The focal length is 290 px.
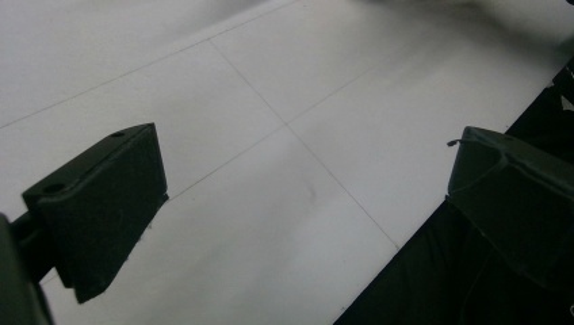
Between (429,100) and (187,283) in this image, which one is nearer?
(187,283)

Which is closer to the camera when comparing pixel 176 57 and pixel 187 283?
pixel 187 283

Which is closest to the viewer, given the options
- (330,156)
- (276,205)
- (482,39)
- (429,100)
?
(276,205)

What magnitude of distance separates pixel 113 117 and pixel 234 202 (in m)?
0.094

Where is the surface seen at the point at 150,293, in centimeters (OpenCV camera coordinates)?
(-6.7, 6.5, 14.5)

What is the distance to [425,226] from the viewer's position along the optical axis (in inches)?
7.60

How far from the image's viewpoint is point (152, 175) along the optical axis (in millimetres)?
85

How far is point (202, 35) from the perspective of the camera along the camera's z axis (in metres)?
0.222

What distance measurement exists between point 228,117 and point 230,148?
0.023 m

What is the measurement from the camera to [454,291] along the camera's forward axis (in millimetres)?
218

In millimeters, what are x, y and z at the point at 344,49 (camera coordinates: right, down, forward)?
(49, -94, 244)

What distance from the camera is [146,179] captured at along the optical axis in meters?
0.083

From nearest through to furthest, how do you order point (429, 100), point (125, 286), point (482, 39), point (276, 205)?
point (125, 286) < point (276, 205) < point (429, 100) < point (482, 39)

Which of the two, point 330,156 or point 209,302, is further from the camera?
point 330,156

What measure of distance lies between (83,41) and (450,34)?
309 mm

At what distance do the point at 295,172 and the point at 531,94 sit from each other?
9.42 inches

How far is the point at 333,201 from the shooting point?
0.184 m

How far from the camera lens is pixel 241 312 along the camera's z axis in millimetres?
148

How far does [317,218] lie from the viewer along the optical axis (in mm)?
177

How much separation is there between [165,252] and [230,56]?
0.473 ft

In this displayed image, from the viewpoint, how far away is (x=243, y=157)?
18.5 centimetres

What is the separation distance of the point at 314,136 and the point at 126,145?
0.467 feet

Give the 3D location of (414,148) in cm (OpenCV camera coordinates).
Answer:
(9.4, -1.0, 21.4)
